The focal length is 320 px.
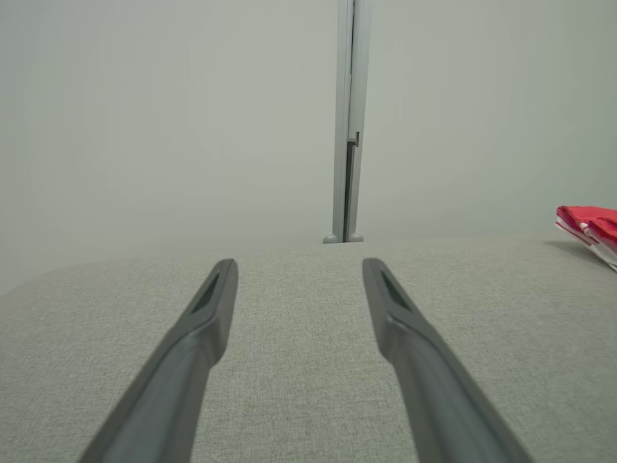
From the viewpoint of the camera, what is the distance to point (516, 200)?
867 millimetres

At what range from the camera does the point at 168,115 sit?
0.687m

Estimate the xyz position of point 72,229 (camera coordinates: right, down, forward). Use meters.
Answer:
(-0.570, -0.004, 0.744)

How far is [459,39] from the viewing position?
0.702 m

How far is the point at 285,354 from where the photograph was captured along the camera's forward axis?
0.880 ft

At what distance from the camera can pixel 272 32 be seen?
65.9cm

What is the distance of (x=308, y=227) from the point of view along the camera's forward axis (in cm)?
83.2

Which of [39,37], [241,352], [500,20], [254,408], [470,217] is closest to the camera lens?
[254,408]

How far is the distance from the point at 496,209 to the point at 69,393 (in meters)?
0.975

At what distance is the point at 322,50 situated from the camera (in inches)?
26.99

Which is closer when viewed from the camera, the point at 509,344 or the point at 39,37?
the point at 509,344

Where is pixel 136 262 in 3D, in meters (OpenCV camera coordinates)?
(-0.256, 0.045, 0.461)

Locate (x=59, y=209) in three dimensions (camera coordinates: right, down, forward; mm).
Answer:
(-587, -51, 723)

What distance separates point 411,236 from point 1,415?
835 millimetres

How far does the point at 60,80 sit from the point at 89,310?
22.03 inches

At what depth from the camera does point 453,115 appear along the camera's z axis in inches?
30.06

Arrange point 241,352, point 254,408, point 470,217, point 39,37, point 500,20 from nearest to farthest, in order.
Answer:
point 254,408
point 241,352
point 39,37
point 500,20
point 470,217

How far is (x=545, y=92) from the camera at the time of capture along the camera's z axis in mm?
765

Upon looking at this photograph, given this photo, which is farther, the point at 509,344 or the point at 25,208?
the point at 25,208

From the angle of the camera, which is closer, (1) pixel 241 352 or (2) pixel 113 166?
(1) pixel 241 352

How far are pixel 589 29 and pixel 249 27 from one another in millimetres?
789

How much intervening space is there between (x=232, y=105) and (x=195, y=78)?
9.1 cm

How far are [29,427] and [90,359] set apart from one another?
6.7 cm
